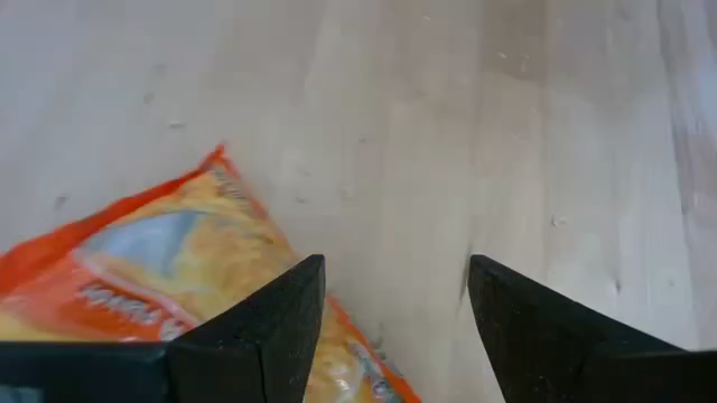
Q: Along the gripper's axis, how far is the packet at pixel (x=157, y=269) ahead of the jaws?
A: 1.3cm.
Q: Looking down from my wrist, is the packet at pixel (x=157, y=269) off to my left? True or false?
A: True.
